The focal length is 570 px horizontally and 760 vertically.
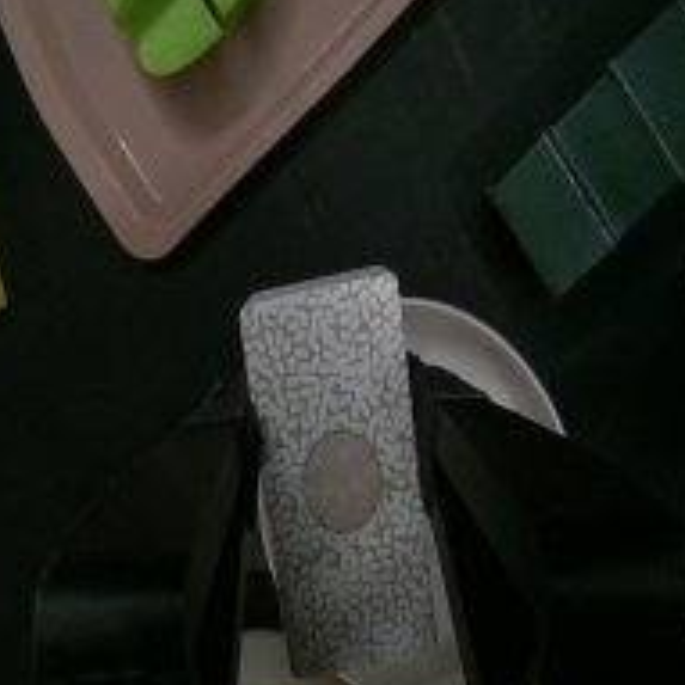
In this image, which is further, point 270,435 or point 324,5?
point 324,5

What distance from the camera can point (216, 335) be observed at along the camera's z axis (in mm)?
292

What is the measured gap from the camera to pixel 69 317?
30.6cm

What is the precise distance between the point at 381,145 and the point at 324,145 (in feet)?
0.093

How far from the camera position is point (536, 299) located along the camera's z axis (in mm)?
271

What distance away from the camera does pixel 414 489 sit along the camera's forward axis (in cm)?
12.9

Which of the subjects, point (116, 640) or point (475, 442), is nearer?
point (116, 640)

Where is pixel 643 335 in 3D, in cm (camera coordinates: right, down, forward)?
(13.8, -0.3, 26.6)

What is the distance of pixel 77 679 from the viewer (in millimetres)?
69

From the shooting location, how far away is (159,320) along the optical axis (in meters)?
0.297

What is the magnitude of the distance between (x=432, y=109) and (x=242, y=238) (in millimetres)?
105

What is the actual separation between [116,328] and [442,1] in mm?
210

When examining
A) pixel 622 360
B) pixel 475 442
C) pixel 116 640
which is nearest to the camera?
pixel 116 640

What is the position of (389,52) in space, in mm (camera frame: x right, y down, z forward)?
(22, -105, 272)

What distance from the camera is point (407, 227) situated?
0.905ft

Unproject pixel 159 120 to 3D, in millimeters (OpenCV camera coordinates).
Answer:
(-96, -87, 286)

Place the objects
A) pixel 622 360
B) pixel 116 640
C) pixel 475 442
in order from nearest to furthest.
pixel 116 640 < pixel 475 442 < pixel 622 360

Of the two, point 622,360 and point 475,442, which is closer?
point 475,442

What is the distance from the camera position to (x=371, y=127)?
0.275 m

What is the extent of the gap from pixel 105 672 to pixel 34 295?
0.936 feet

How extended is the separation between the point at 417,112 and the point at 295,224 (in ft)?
0.235

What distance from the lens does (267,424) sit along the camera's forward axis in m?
0.127

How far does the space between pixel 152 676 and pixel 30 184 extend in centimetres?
29.7
